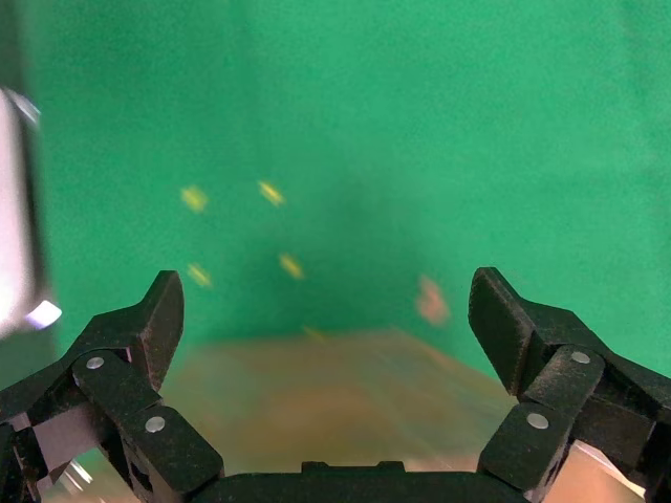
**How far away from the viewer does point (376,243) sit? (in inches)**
15.9 in

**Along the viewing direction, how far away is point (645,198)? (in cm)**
41.4 cm

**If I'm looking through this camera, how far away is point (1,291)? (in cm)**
38.2 cm

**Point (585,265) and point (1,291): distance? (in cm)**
51.3 cm

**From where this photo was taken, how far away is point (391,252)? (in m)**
0.404 m

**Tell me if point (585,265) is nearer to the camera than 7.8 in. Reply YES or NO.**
NO

